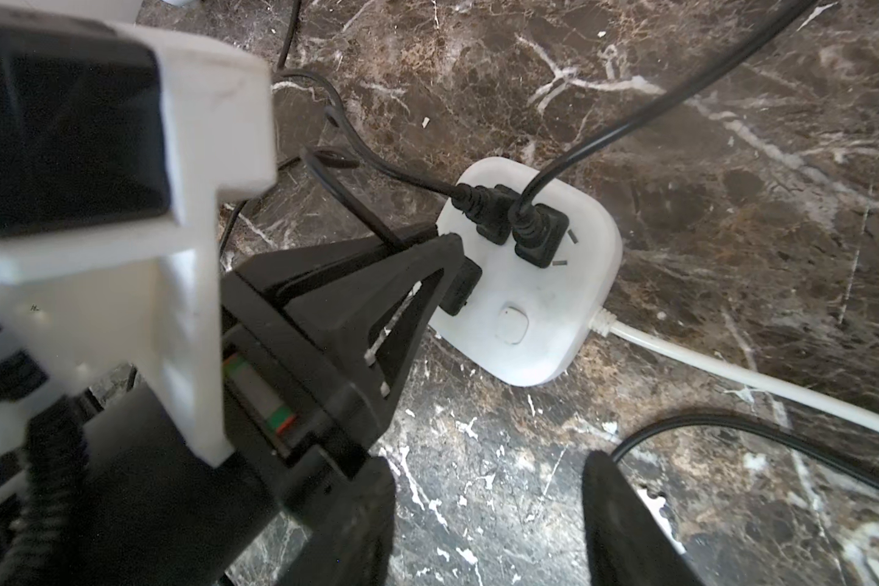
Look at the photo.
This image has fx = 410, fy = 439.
the square white power strip at pixel x=517, y=329 from gripper fingertips ... 11cm
